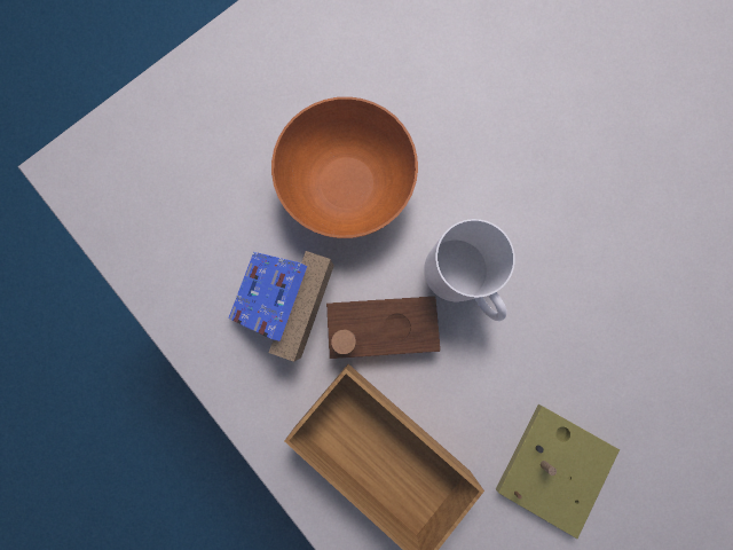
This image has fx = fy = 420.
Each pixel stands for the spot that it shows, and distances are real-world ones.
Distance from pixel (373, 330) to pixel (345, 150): 24 centimeters
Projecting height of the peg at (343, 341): 3 centimeters
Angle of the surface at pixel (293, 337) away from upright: 89 deg
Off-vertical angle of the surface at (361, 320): 90 deg
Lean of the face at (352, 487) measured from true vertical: 0 deg
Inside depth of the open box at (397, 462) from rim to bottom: 6 centimeters
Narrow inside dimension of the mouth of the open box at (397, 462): 9 centimeters
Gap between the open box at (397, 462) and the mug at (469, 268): 14 centimeters
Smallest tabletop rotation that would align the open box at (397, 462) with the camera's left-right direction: 41 deg
